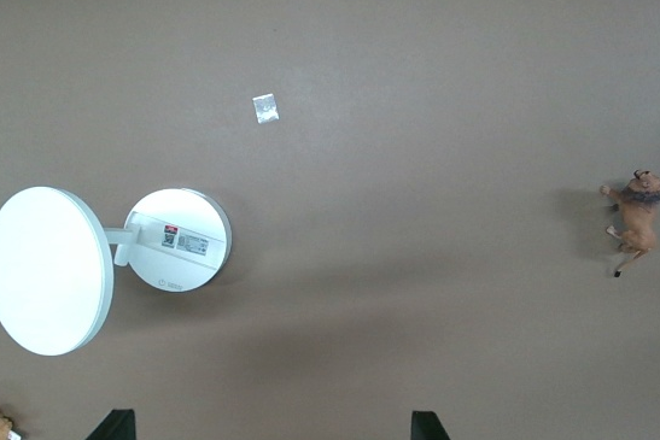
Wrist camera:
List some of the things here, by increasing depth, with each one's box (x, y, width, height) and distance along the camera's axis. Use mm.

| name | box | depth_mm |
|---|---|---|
| small silver sticker | [177, 235, 32, 21] | 534 |
| small silver sticker | [252, 94, 27, 30] | 539 |

